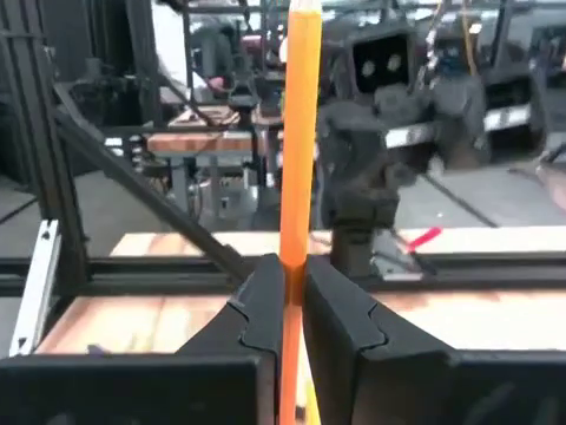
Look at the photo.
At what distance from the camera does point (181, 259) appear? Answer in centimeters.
52.5 centimeters
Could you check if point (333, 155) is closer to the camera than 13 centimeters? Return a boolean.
False
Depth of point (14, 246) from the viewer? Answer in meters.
2.250 meters
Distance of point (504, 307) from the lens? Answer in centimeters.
46.6 centimeters
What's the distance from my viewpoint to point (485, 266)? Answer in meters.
0.530 meters
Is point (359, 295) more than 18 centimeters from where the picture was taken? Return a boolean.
False
